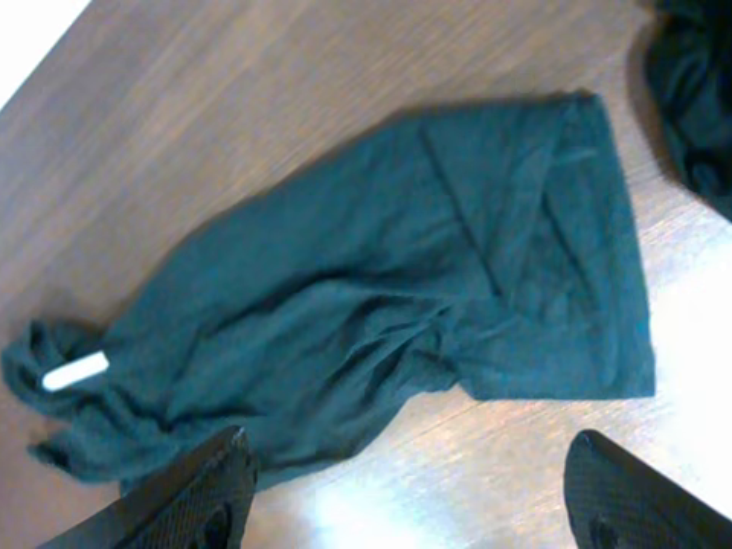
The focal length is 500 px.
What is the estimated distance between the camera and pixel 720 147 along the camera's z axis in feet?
0.96

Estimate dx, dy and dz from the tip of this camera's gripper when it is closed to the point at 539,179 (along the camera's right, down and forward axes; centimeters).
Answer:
(11.9, -10.5, 25.9)

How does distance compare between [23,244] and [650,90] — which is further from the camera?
[23,244]

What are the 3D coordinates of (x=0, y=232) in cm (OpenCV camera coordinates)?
(-38.8, -4.5, 56.0)

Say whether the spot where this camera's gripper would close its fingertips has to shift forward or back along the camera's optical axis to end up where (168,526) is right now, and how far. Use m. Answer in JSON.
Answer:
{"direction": "back", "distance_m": 0.029}

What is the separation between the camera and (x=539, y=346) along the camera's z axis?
37.9 cm

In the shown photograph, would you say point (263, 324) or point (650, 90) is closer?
point (650, 90)

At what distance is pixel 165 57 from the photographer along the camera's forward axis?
1.502 feet

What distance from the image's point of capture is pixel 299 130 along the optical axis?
425mm

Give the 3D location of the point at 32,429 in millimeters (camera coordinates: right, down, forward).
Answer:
(-377, 176, 594)

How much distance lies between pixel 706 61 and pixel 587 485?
0.32 m

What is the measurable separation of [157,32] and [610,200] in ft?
1.35

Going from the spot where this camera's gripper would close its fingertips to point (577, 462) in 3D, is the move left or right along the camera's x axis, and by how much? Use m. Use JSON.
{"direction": "right", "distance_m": 0.031}

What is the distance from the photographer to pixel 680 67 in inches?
11.65

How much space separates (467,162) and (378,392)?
0.664 ft

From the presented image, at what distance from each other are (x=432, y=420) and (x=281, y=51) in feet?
1.11

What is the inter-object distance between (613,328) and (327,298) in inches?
8.99

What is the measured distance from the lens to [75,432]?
52.8 cm

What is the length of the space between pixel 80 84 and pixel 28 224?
161 mm

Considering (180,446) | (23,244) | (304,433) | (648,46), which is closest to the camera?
(648,46)

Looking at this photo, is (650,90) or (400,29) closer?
(650,90)

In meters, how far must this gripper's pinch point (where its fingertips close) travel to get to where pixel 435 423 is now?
0.35

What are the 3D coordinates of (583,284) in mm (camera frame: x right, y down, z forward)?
(163, 7, 357)

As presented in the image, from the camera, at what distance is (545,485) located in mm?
399

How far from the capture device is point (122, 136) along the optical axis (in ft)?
1.60

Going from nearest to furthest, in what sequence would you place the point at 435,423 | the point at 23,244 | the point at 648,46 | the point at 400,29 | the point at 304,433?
1. the point at 648,46
2. the point at 400,29
3. the point at 435,423
4. the point at 304,433
5. the point at 23,244

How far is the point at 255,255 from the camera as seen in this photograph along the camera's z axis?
1.468 feet
